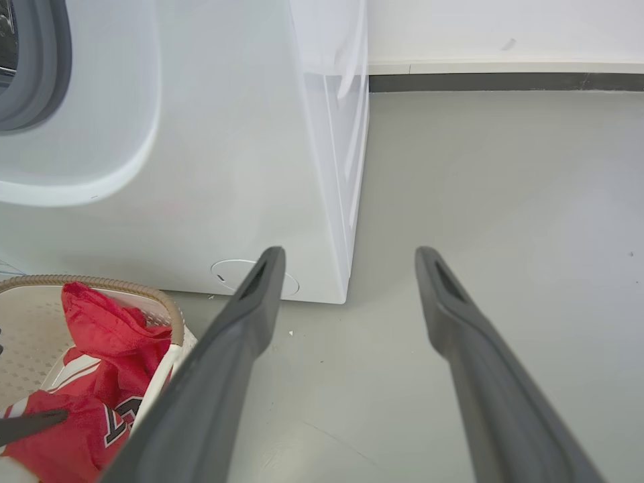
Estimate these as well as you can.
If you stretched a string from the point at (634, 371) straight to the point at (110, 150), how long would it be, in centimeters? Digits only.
65.4
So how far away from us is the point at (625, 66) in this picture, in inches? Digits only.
25.4
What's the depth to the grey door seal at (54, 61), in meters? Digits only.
0.234
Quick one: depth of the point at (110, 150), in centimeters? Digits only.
30.3
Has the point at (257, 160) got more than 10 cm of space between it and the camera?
yes
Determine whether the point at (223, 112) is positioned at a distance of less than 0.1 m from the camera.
no
